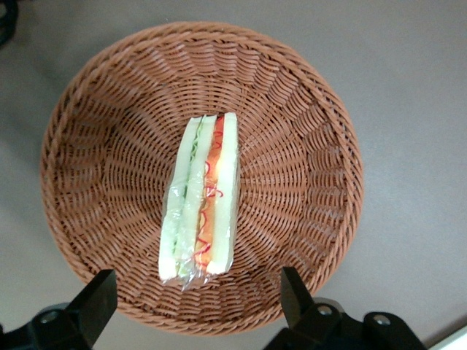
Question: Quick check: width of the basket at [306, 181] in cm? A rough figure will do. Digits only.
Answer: 29

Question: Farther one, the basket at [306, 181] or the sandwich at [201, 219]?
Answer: basket

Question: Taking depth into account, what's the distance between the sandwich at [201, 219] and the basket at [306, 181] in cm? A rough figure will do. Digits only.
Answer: 14

